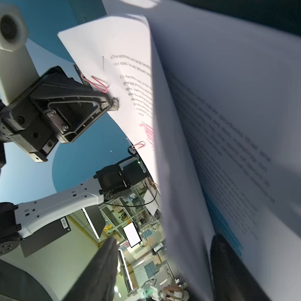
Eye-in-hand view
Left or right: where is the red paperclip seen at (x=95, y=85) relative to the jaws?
My answer: left.
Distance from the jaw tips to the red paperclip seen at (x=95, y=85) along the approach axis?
That'd be 6.1 in.
